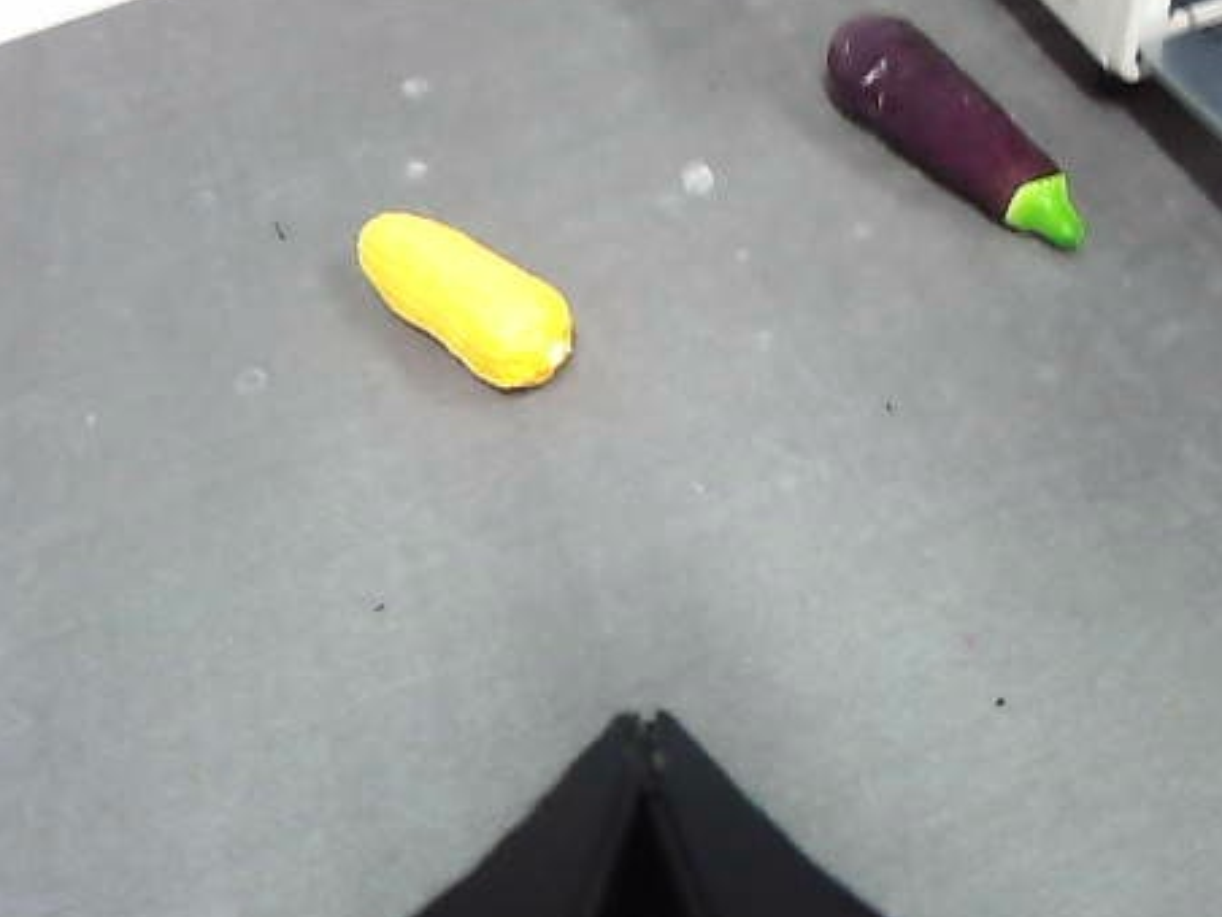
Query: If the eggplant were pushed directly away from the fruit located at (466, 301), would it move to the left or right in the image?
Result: Right.
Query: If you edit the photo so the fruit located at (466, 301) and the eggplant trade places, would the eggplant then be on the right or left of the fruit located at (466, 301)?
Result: Left.
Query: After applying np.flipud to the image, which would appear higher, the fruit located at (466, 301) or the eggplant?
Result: The fruit.
